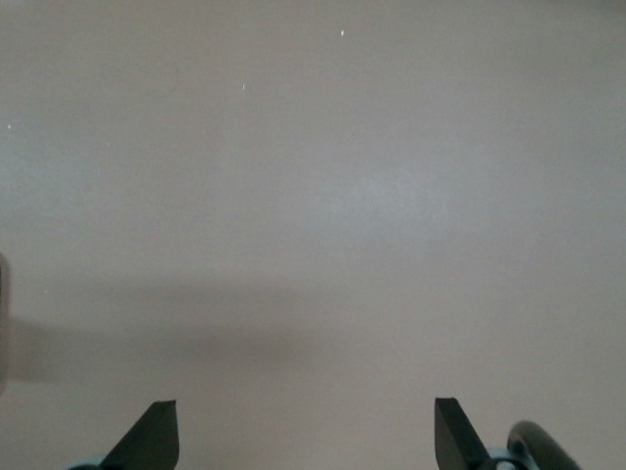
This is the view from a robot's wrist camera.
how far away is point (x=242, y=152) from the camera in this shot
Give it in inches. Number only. 24.2
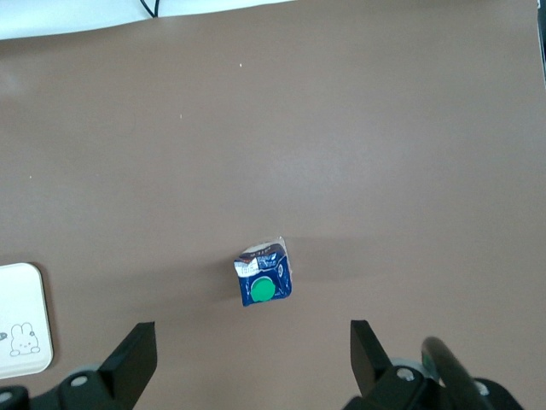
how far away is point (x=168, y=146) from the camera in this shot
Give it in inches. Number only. 25.8
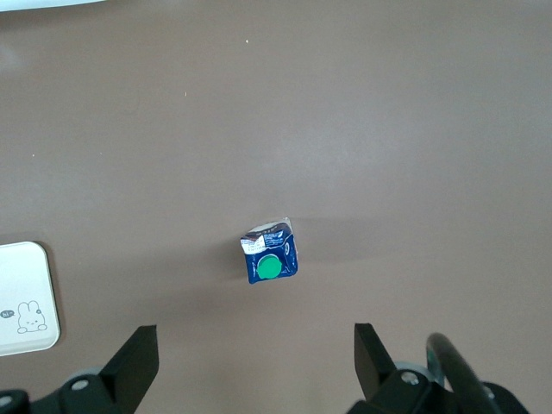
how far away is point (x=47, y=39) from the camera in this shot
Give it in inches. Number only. 25.4
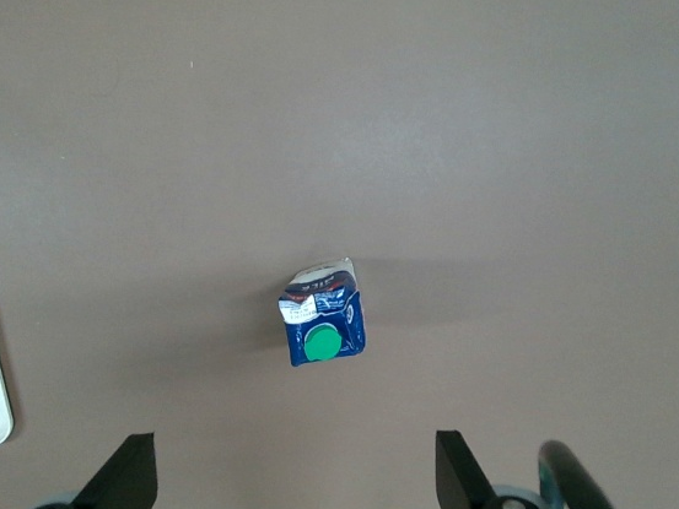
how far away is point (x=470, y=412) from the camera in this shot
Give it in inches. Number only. 25.4
